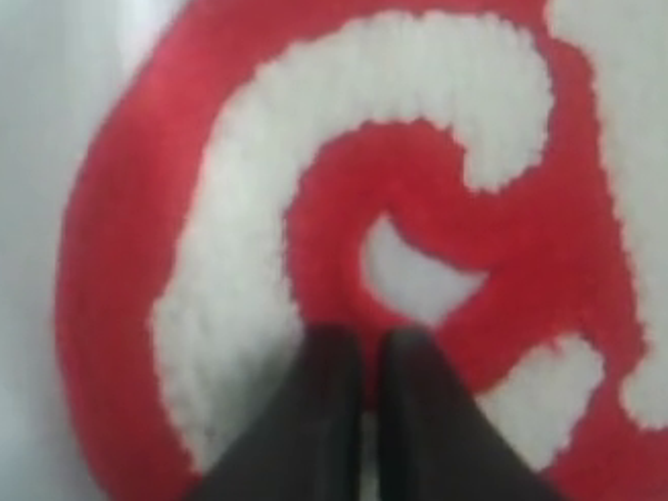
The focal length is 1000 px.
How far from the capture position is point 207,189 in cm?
12.5

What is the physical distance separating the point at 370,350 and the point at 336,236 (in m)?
0.01

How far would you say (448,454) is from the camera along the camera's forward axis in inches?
3.45

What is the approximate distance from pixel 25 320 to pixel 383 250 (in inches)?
1.74

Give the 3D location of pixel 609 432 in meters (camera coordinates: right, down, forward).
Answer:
(0.038, 0.025, 0.138)

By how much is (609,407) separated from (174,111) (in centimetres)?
7.1

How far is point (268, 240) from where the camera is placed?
12.6cm

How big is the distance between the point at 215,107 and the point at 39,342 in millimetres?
35

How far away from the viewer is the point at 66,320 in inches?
4.80

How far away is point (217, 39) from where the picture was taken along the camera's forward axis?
124 mm

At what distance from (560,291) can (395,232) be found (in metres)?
0.03

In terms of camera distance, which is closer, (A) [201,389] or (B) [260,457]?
(B) [260,457]

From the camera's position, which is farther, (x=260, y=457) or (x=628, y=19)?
(x=628, y=19)

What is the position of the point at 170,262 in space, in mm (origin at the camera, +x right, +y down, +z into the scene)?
(-20, 1, 124)

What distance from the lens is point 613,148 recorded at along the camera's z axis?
0.14m

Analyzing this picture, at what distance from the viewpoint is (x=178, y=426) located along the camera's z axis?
0.410 ft

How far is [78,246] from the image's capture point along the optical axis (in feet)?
0.40

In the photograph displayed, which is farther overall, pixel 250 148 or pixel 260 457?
pixel 250 148

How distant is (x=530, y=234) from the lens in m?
0.13

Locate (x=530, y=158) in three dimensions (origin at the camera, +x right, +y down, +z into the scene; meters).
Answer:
(0.026, -0.012, 0.133)
